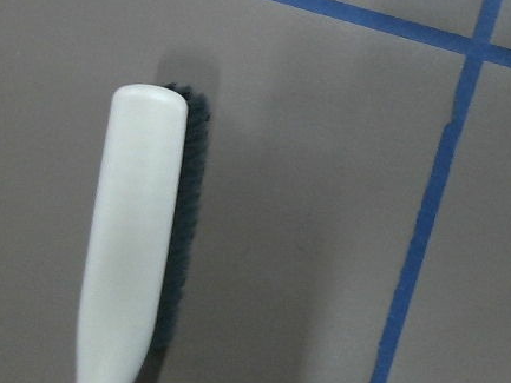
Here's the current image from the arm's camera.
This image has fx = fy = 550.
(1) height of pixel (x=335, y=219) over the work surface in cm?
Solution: Its height is 0.0 cm.
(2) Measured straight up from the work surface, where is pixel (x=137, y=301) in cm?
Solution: It's 2.2 cm up.
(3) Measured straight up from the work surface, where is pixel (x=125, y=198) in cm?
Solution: It's 2.5 cm up.
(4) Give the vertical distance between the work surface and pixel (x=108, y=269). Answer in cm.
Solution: Its height is 2.4 cm.
